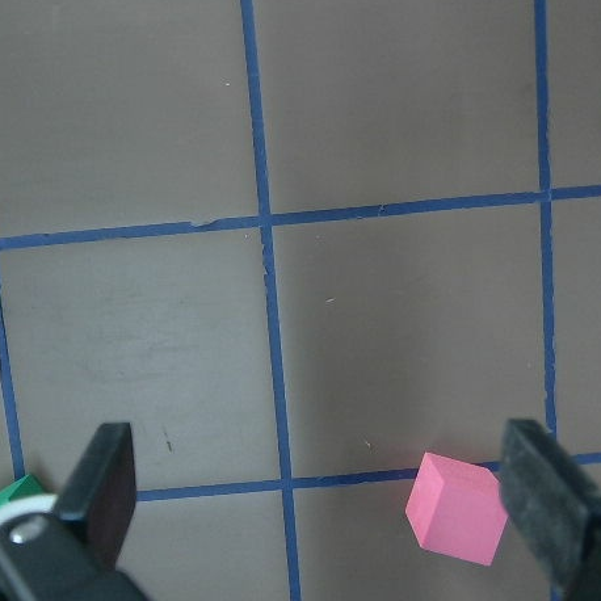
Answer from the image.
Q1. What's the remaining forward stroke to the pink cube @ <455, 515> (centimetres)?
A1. The pink cube @ <455, 515>: 29.2 cm.

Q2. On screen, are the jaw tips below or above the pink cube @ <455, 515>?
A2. The jaw tips appear above the pink cube @ <455, 515> in the shot.

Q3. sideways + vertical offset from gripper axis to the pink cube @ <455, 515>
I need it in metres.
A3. The gripper should go 0.126 m right and 0.207 m down.

